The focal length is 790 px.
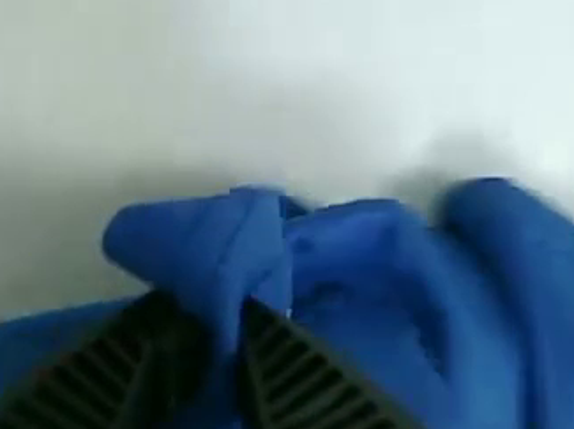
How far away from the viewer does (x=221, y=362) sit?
0.13 meters

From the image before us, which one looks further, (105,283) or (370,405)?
(105,283)

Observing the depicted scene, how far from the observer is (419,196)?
0.18m

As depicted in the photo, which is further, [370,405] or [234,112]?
[234,112]

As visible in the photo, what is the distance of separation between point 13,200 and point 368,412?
104 mm

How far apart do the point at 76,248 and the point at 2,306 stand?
0.02 metres

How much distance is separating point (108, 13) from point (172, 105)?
2.4 cm

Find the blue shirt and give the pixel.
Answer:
[513,304]

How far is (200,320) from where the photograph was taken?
12.9cm

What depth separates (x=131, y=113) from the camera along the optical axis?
0.571 ft

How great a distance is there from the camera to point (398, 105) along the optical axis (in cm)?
18.2

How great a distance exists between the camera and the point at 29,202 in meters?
0.17

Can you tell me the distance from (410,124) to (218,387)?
8.1 centimetres

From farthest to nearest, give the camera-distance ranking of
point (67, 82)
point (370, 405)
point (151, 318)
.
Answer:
point (67, 82)
point (151, 318)
point (370, 405)

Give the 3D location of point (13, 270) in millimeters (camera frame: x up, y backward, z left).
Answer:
(-13, -175, 61)

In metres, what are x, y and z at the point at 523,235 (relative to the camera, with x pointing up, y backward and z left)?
(-0.004, -0.163, -0.047)

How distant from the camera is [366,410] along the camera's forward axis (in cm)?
10.3

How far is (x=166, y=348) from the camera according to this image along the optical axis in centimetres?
12.1
